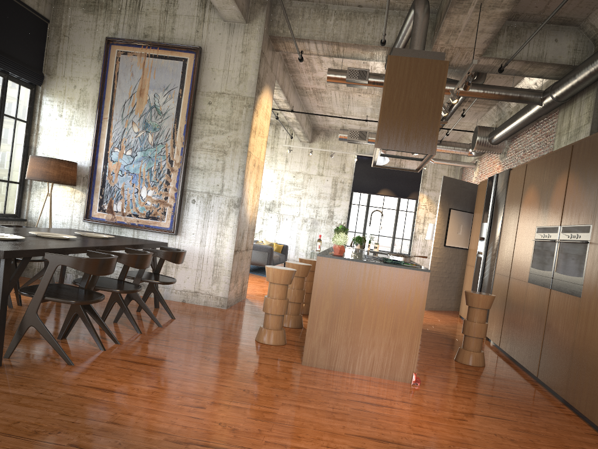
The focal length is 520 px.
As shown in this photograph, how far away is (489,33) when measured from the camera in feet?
24.5

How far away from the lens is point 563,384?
568cm

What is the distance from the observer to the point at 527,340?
702 cm

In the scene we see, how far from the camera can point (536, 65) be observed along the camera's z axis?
27.7 feet

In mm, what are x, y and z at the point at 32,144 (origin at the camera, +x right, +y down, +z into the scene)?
(-4569, -1666, 8890)

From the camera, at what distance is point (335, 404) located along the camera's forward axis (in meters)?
4.63

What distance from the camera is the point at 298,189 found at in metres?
19.6

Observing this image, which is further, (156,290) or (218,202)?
(218,202)

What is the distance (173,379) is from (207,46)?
19.3 feet

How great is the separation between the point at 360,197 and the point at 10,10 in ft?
44.3

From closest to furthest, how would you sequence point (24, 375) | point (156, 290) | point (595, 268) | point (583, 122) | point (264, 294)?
point (24, 375), point (595, 268), point (156, 290), point (583, 122), point (264, 294)

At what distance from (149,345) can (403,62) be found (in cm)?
418

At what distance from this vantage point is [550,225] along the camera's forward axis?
6.76m

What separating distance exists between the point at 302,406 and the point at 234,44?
6.24 m

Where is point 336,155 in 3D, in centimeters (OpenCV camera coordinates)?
(139, -323, 1947)

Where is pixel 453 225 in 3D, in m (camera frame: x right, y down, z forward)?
(3.64, -0.36, 12.20)

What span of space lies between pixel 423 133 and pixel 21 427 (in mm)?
4587

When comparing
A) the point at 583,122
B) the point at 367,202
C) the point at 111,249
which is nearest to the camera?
the point at 111,249

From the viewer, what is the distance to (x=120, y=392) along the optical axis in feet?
13.8

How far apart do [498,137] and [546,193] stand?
5.56 meters

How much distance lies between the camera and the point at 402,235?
1932 centimetres

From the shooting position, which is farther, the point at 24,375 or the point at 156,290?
the point at 156,290

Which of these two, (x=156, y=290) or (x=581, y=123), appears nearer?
(x=156, y=290)
